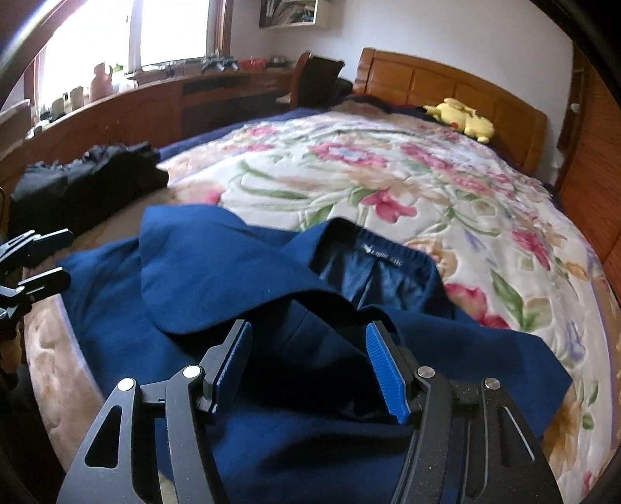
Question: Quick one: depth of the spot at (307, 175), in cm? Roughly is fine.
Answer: Approx. 45cm.

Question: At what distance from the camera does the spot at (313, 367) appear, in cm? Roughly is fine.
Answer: Approx. 12cm.

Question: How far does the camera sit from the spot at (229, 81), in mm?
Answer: Approx. 1043mm.

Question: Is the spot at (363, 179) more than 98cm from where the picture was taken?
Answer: Nope.

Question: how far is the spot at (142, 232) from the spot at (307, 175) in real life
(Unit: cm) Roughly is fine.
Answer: Approx. 34cm.

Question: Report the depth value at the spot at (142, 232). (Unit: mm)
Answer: Approx. 192mm.

